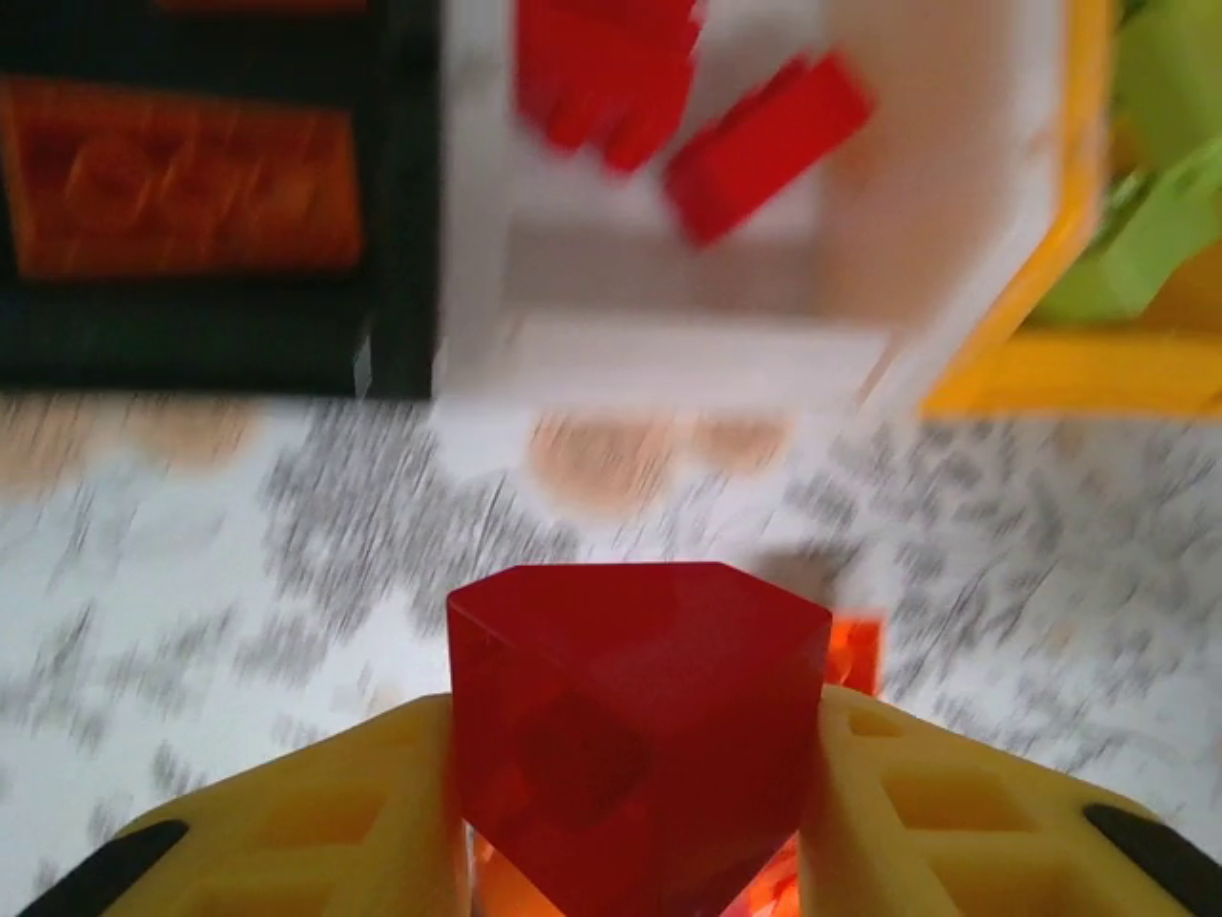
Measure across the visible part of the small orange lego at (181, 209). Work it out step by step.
True span ≈ 3.6 cm
Endpoints: (181, 98), (181, 274)
Span in the image = 274 − 98 = 176 px
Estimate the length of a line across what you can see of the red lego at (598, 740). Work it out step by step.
True span ≈ 3.9 cm
Endpoints: (455, 740), (816, 740)
Span in the image = 816 − 455 = 361 px
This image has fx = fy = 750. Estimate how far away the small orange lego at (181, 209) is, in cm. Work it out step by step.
Distance from the camera = focal length × true span ÷ span in the image = 750 × 3.6 ÷ 176 = 15.3 cm
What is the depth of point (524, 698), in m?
0.077
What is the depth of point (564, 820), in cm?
7.5
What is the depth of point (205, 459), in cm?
18.6
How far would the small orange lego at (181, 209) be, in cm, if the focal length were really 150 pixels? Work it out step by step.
Distance from the camera = focal length × true span ÷ span in the image = 150 × 3.6 ÷ 176 = 3.1 cm
